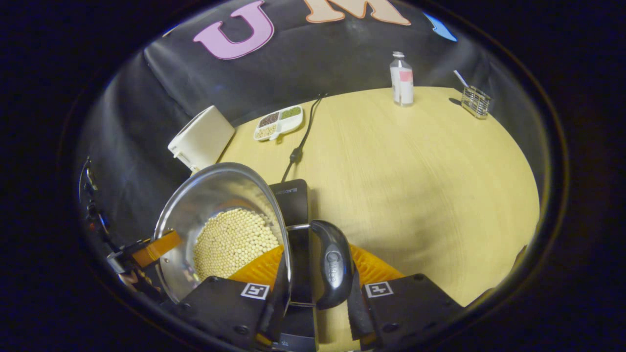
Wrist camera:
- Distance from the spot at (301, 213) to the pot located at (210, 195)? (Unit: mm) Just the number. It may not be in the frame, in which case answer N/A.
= 155
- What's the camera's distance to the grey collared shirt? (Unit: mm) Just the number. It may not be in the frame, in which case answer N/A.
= N/A
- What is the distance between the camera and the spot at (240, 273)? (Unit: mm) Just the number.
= 83
